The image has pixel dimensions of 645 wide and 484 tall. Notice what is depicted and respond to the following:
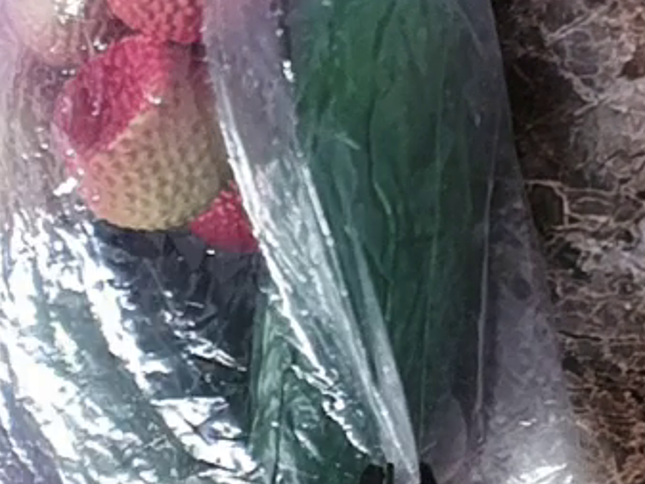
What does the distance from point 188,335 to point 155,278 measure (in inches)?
0.51

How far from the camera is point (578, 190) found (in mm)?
119

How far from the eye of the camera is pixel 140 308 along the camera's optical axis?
5.08 inches

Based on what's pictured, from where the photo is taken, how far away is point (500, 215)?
131mm

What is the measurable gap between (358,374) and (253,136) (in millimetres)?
40

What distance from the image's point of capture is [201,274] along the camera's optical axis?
0.124m

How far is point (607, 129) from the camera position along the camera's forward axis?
115mm

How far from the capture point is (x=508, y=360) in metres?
0.129

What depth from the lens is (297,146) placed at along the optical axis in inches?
3.95

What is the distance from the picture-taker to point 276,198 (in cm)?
10.1

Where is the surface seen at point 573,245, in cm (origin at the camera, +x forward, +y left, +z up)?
(12.0, -4.8, -0.1)

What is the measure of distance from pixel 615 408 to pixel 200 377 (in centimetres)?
7.9

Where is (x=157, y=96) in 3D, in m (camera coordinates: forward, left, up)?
(0.115, 0.030, 0.026)

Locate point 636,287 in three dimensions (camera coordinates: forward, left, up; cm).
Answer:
(11.0, -5.7, -1.0)

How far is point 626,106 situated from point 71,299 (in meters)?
0.119

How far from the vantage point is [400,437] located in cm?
9.6

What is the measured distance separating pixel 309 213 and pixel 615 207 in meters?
0.058

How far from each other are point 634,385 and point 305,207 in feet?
0.225
